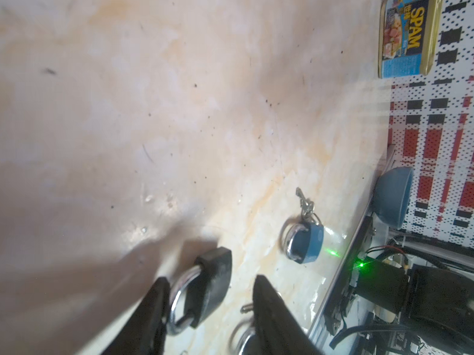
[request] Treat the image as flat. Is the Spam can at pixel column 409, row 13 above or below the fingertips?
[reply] above
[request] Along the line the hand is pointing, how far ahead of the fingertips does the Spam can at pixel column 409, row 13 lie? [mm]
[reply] 240
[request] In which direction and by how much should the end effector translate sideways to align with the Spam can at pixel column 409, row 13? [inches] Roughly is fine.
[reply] right by 10
